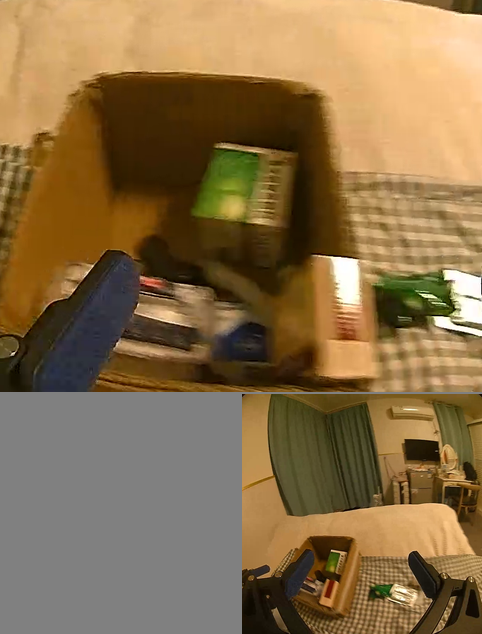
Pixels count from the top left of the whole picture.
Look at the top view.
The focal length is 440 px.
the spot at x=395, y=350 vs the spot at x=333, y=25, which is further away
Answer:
Of the two, the spot at x=395, y=350 and the spot at x=333, y=25, the farther is the spot at x=333, y=25.
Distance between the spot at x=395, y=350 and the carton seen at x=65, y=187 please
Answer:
The distance of the spot at x=395, y=350 from the carton seen at x=65, y=187 is about 30.8 cm.
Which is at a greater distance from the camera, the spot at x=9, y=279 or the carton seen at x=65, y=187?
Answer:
When the spot at x=9, y=279 and the carton seen at x=65, y=187 are compared by camera distance, the farther is the carton seen at x=65, y=187.
